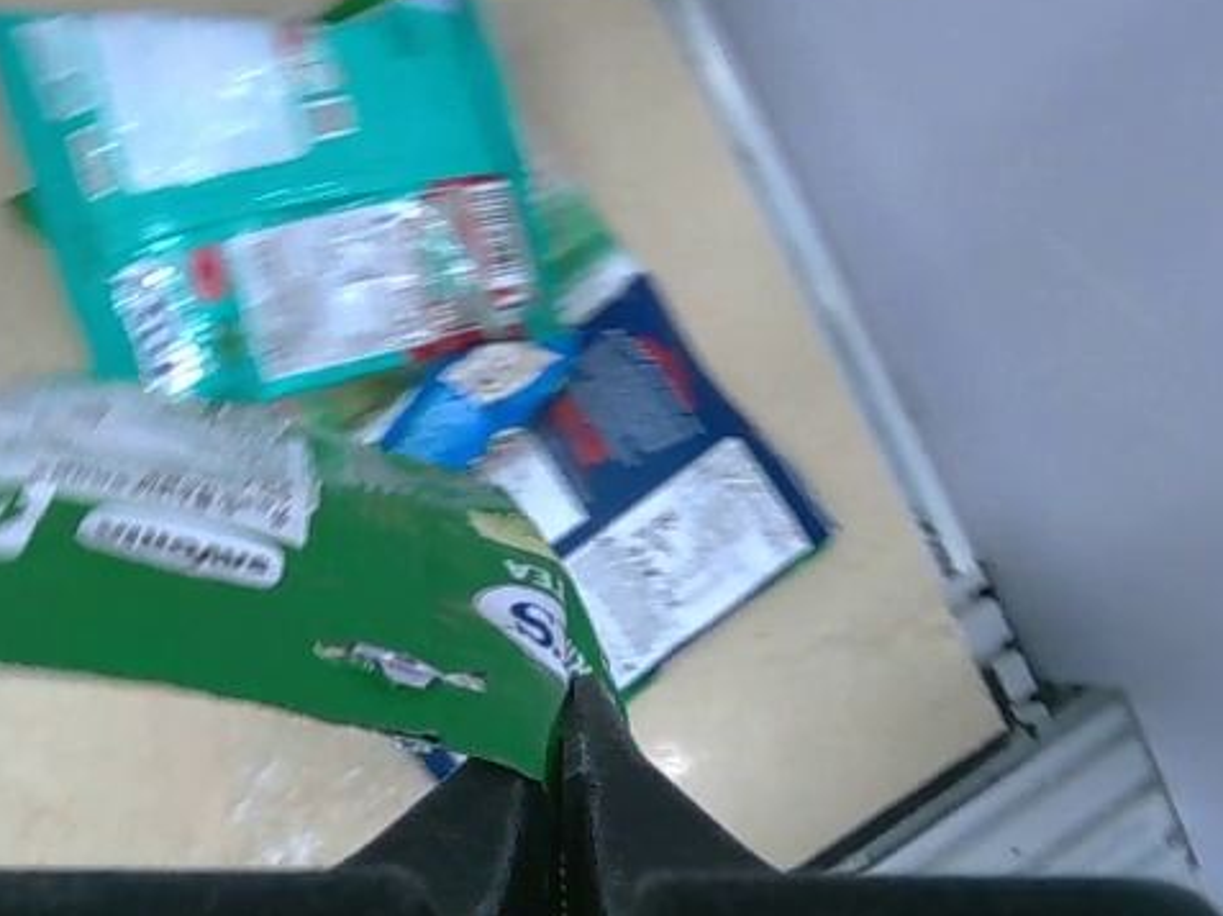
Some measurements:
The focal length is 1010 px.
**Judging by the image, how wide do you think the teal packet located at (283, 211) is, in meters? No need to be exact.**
0.16

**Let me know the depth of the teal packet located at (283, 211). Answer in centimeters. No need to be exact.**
34

